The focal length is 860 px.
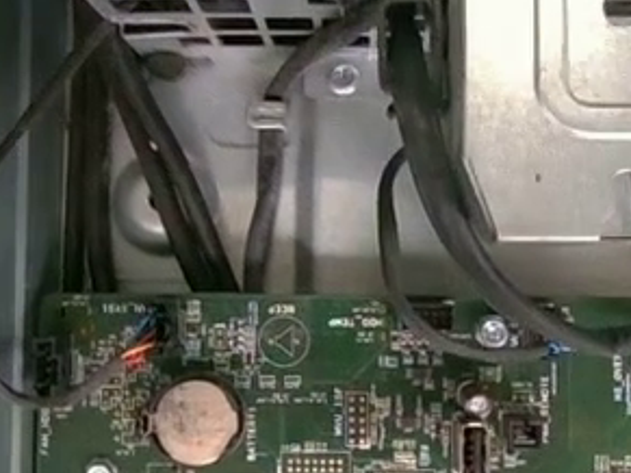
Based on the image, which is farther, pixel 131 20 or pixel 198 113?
pixel 198 113

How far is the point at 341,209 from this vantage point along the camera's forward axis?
0.739 ft

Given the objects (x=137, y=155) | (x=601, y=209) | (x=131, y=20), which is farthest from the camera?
(x=137, y=155)

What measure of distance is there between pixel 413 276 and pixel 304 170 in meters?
0.040

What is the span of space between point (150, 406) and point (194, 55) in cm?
9.1

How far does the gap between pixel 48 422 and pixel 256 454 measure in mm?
52

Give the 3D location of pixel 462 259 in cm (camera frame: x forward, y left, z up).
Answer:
(14.8, -2.6, -0.4)

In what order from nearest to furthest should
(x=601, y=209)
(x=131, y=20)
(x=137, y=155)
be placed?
(x=601, y=209), (x=131, y=20), (x=137, y=155)

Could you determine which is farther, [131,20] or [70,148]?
[70,148]

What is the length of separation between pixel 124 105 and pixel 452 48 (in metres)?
0.109

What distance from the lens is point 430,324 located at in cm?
20.3

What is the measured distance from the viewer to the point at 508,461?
0.206 metres

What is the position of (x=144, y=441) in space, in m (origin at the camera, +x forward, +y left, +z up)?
(0.210, 0.041, -0.050)

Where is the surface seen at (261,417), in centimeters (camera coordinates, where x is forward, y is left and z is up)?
(20.9, 1.3, -4.4)

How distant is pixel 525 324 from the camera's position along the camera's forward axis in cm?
16.5

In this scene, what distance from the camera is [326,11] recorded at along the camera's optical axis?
0.192 m

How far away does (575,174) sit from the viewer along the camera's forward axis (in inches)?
5.01

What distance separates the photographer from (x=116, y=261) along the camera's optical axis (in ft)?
0.754

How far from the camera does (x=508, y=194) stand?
128mm

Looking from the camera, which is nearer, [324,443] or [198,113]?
[324,443]

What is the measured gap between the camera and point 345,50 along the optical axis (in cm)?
22.0

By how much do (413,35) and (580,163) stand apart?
40 mm
